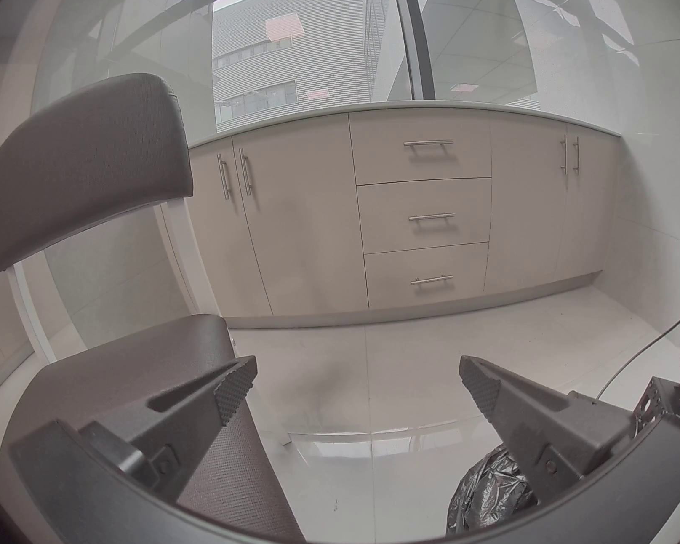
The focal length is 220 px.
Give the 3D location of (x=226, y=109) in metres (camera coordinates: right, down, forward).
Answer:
(-0.737, -1.001, 1.072)

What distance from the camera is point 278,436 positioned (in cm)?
46.5

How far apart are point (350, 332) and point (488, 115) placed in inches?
36.44

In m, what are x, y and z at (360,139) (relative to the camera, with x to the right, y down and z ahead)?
(0.054, -0.384, 0.563)

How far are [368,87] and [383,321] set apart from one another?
127.5cm

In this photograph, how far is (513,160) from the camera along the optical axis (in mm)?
532

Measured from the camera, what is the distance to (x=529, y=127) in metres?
0.473

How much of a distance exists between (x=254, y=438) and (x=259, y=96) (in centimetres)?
154.5

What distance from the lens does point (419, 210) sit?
639mm

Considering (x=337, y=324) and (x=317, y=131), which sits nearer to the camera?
(x=317, y=131)

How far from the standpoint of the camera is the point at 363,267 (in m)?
0.736

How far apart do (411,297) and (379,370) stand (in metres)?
0.282

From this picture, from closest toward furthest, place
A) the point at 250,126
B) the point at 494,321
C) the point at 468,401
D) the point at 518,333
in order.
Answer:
1. the point at 468,401
2. the point at 250,126
3. the point at 518,333
4. the point at 494,321

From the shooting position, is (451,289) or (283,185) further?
(451,289)

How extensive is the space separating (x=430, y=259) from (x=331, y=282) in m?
0.350

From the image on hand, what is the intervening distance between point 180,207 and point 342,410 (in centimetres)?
61.2

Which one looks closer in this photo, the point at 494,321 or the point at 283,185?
the point at 283,185

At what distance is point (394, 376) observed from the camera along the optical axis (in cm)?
64.6

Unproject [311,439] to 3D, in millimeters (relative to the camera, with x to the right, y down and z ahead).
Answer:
(-80, 438, 493)

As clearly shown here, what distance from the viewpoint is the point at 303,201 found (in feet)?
2.148

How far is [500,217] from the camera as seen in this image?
24.36 inches

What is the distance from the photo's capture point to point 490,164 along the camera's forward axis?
1.806ft

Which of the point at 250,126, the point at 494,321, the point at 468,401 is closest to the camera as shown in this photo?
the point at 468,401
